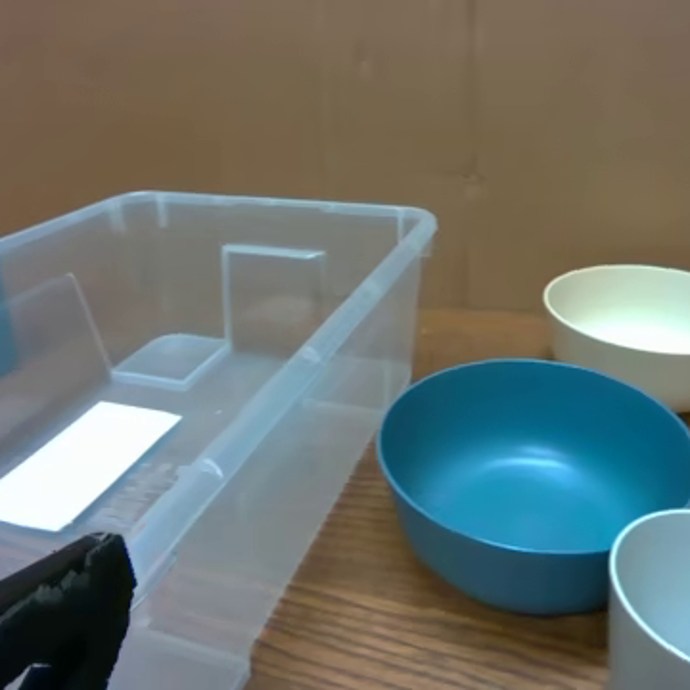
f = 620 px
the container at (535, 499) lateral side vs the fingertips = Right.
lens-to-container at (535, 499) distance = 377 millimetres.
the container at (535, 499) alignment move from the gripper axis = Right by 70 millimetres; down by 172 millimetres.
